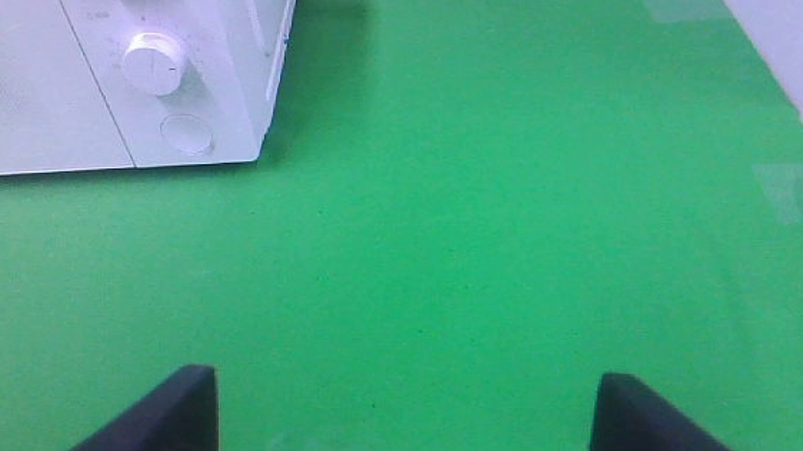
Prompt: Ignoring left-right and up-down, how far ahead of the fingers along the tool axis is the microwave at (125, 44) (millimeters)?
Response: 364mm

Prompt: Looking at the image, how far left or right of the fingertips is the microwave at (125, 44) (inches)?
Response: left by 6.7in

